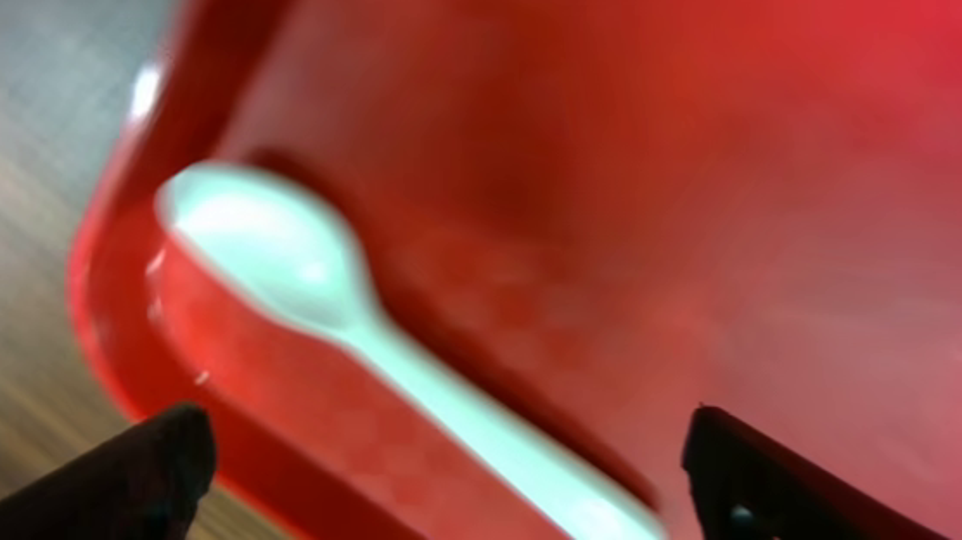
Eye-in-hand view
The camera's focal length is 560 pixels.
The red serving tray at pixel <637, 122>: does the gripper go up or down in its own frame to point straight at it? The gripper should go up.
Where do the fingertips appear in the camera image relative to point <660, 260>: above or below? The fingertips appear below point <660, 260> in the camera image.
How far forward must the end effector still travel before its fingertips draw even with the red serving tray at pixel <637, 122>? That'd be 0.044 m.
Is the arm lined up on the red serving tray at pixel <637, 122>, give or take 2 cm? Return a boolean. False
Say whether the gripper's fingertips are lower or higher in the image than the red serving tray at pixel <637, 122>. The gripper's fingertips are lower in the image.
